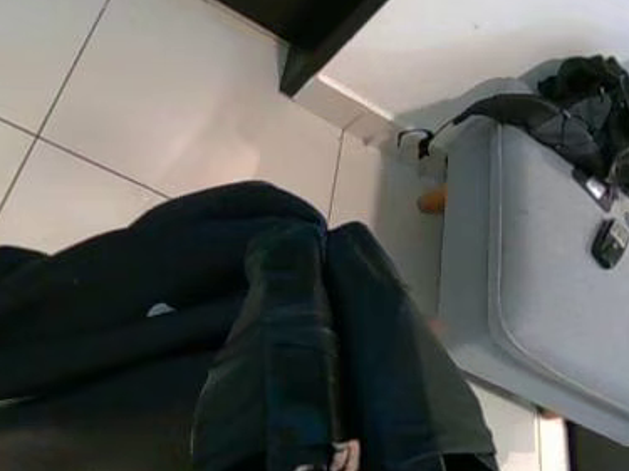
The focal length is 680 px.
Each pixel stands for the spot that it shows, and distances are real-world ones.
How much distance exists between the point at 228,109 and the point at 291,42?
0.234 metres

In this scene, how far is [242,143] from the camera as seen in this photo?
1205 mm

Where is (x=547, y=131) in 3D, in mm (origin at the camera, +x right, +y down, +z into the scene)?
(366, -167, 1077)

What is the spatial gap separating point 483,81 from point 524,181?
238 mm

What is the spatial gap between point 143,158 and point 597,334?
72.9 cm

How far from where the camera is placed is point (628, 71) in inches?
44.19

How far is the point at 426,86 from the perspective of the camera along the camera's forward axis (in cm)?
122.9

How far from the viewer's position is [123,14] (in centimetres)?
116.7

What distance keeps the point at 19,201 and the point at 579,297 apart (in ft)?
2.660

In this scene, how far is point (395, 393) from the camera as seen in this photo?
71 mm

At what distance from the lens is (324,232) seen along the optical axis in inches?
3.98

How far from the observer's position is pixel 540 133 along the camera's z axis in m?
1.082

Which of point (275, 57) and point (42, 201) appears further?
point (275, 57)

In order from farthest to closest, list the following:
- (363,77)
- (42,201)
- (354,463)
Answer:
(363,77) → (42,201) → (354,463)

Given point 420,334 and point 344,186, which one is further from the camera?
point 344,186

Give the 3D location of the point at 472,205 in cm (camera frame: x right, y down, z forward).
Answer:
(25.6, -5.3, 112.2)

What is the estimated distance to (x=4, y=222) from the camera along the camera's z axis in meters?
0.911

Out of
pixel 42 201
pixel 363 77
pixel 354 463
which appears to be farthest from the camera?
pixel 363 77

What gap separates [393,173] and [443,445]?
1341 mm

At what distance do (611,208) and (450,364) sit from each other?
112.3cm

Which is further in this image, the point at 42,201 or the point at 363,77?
the point at 363,77

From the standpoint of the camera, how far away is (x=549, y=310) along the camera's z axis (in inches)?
37.84

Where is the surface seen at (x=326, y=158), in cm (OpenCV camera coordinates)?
(2.3, -15.4, 130.7)
